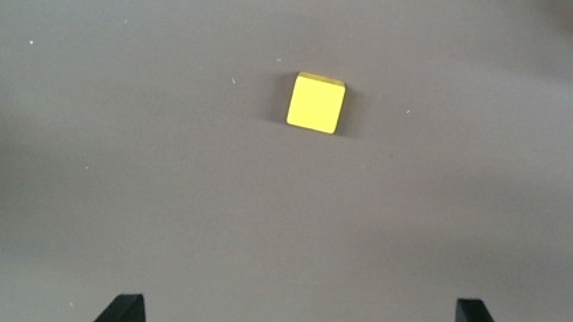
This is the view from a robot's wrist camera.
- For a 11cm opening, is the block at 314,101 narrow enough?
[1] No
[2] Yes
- [2]
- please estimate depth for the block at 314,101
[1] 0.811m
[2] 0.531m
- [2]
